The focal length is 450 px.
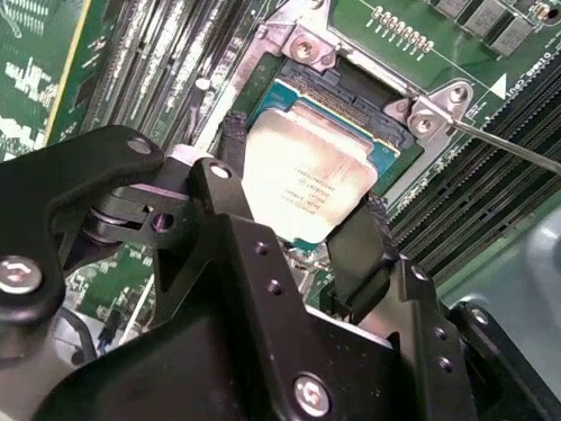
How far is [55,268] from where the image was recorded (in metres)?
0.065

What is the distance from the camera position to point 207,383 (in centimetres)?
6.4

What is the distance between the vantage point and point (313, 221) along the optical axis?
15.4 cm

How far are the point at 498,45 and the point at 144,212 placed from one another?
0.360ft

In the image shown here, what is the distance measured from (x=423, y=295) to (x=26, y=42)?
0.480ft

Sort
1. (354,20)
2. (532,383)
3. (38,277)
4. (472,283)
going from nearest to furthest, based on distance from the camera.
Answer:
(38,277)
(532,383)
(354,20)
(472,283)

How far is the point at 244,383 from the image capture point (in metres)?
0.065

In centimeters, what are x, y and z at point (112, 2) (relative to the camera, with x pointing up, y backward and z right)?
(5.7, -12.0, -4.6)

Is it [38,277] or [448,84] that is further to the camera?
[448,84]

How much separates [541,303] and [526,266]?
0.017 meters

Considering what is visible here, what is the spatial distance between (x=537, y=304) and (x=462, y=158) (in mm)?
60

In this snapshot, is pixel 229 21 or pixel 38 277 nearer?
pixel 38 277

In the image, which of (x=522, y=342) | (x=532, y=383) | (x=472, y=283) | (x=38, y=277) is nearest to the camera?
(x=38, y=277)

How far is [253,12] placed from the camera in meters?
0.134

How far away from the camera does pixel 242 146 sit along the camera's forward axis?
131 mm

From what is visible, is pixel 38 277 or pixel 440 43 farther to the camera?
pixel 440 43

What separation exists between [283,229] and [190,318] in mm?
86

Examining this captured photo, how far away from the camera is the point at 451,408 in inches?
2.97

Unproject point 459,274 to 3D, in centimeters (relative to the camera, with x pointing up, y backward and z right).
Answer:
(-2.7, -19.2, 7.6)

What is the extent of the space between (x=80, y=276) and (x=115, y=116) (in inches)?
3.71

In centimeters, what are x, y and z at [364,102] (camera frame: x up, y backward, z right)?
(3.5, -14.8, 2.8)

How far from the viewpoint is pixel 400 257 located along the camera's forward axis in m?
0.128

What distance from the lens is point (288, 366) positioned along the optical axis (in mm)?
64
